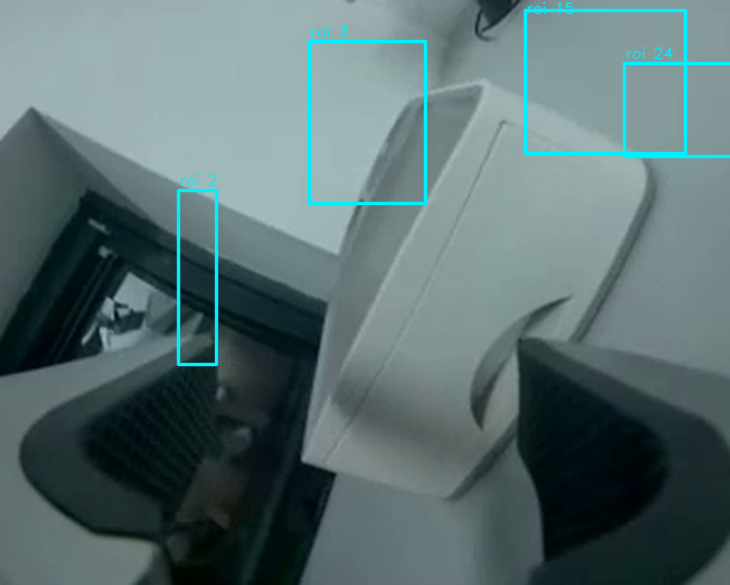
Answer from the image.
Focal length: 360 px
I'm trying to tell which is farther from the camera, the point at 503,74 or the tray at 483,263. the point at 503,74
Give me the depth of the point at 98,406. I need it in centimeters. approximately 5.3 centimetres
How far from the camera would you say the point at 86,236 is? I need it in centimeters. approximately 63.4 centimetres
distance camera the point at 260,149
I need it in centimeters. approximately 48.9 centimetres
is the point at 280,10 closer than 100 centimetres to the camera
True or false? true
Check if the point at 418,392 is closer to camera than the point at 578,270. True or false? false
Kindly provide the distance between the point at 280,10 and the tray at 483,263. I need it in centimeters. approximately 71.5 centimetres
